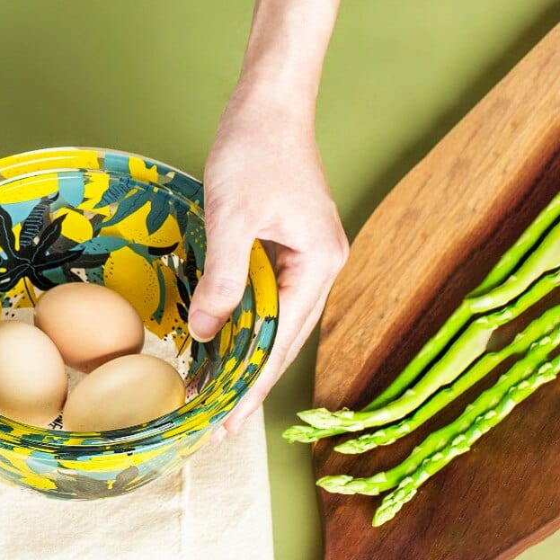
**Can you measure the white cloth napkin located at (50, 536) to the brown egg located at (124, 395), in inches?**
About 3.5 inches apart.

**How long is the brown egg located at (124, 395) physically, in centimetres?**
Approximately 5.5 centimetres.

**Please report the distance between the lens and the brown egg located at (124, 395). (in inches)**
24.8 inches, roughly.

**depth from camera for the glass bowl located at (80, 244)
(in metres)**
Around 0.693 metres.

